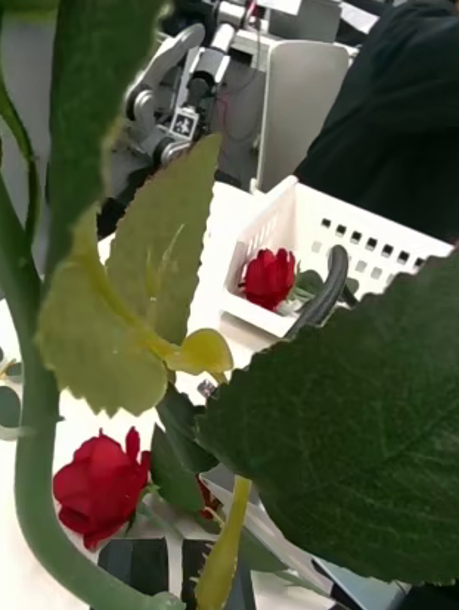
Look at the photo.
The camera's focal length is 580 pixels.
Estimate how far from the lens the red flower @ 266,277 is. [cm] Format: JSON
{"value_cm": 75.2}

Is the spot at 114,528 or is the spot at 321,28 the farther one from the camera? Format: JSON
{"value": "spot at 321,28"}

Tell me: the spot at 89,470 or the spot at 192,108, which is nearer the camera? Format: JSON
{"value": "spot at 89,470"}

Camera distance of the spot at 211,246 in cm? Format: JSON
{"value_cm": 89.9}

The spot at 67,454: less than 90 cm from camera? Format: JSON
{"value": true}

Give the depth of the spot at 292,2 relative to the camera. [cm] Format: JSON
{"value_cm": 251.7}

